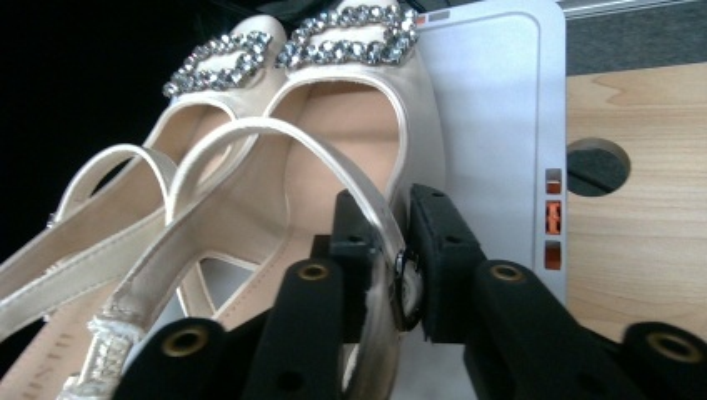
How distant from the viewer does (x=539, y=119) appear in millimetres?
138

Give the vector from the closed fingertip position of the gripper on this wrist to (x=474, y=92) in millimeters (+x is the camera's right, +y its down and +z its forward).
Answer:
(43, -52, 41)

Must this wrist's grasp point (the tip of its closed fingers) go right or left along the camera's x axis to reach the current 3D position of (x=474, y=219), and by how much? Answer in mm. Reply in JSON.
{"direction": "right", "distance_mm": 37}

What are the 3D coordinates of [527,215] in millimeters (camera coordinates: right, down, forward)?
(62, 6, 128)

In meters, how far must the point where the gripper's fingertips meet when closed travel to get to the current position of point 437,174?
0.04

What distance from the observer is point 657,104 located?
0.900 ft

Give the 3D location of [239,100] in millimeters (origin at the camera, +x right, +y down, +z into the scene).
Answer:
(-56, -48, 177)

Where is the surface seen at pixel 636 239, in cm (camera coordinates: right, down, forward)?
(19.9, 2.8, 25.3)

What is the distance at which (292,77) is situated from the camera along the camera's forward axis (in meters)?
0.17

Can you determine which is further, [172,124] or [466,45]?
[172,124]

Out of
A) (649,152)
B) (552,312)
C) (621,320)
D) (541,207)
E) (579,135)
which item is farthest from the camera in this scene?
(579,135)

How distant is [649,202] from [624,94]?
9.2 cm

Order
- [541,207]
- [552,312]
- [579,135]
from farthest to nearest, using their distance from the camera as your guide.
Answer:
[579,135]
[541,207]
[552,312]

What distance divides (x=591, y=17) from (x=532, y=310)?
118.8 cm

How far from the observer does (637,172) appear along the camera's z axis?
26.6cm

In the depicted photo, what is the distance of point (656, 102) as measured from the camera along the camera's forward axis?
276 millimetres

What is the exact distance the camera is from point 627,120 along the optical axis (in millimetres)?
280

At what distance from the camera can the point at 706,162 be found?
0.25 metres

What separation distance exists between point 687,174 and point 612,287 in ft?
0.32

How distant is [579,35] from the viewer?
0.95 m

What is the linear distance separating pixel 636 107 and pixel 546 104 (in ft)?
0.68

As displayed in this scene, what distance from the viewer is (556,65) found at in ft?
0.46

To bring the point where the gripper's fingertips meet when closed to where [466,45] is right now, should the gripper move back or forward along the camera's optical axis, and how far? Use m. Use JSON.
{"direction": "forward", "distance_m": 0.050}

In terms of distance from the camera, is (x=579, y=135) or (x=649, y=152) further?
(x=579, y=135)

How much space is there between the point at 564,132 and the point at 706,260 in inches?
7.58

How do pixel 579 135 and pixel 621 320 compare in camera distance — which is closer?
pixel 621 320

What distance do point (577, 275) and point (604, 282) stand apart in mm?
16
